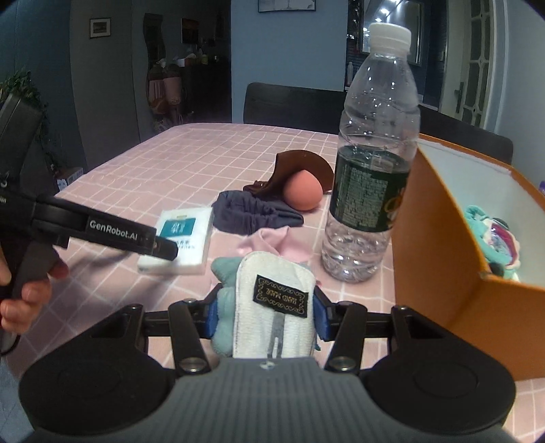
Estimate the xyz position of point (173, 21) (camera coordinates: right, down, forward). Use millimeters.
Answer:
(-1214, -2622, 2242)

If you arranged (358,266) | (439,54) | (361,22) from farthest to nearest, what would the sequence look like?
(361,22) → (439,54) → (358,266)

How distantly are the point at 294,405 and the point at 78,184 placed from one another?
0.575m

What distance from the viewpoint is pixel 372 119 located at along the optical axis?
0.508ft

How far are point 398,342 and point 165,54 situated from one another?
3448 mm

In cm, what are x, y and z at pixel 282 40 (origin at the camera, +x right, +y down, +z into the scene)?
(9.4, -145.9, 157.4)

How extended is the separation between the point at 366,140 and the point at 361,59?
7.985ft

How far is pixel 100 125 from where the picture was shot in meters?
1.928

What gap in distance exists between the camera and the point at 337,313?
0.101m

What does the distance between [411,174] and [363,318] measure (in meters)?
0.220

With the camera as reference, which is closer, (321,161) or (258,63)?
(321,161)

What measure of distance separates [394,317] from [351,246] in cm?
13.6

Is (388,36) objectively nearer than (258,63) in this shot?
Yes

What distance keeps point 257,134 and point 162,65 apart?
2803 mm

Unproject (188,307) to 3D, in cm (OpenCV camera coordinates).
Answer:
(-3.4, 3.2, 9.9)

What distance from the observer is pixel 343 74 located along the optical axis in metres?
1.608

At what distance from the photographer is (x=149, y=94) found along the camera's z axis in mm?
2469

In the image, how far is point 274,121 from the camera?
2.420 feet

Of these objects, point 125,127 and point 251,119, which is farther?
point 125,127

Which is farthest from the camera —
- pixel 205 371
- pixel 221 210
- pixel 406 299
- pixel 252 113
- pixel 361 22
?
pixel 361 22

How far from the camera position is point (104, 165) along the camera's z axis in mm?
505

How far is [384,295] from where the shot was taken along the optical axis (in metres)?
0.222

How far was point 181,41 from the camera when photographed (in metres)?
2.537
